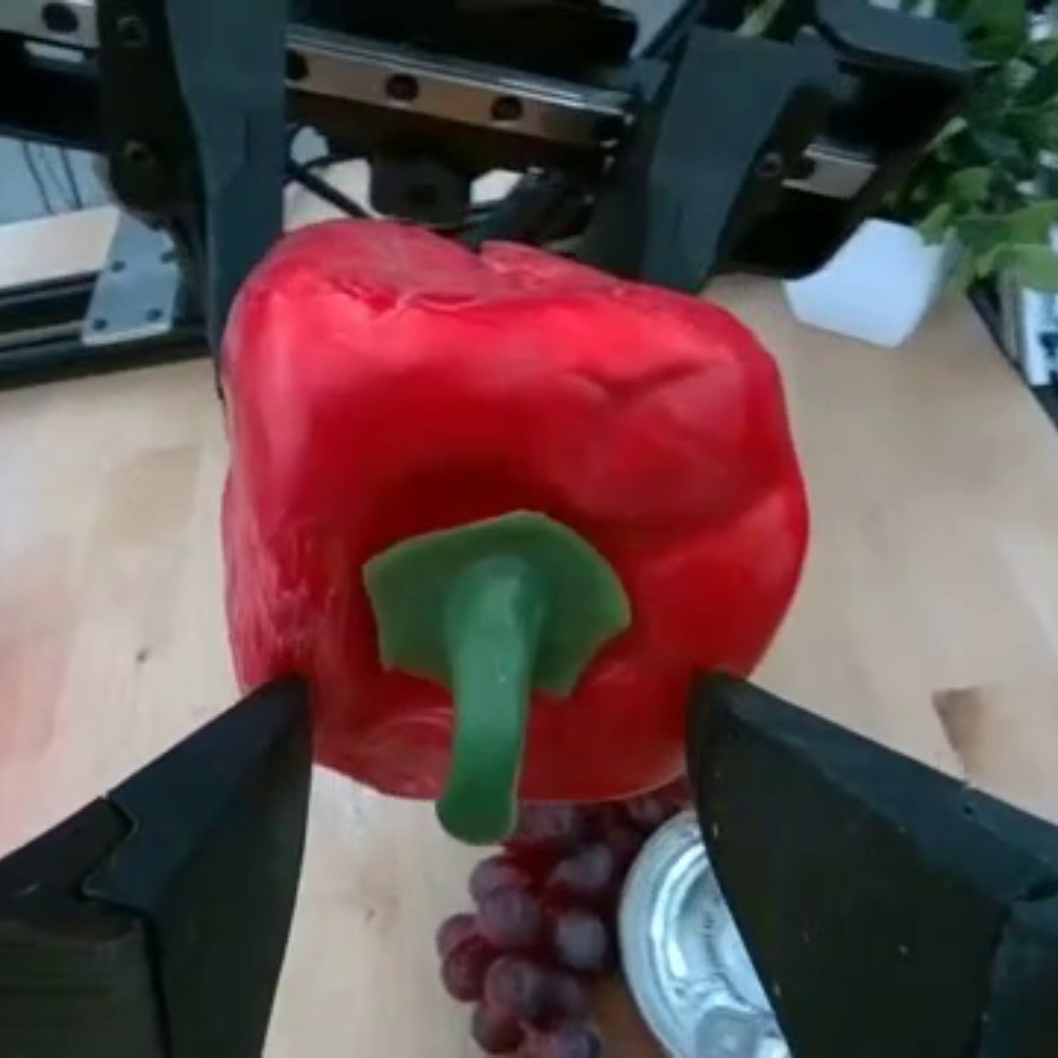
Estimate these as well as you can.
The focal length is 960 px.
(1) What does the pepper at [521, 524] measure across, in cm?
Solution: Looks like 6.5 cm.
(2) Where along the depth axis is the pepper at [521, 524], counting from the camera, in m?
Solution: Approximately 0.099 m.
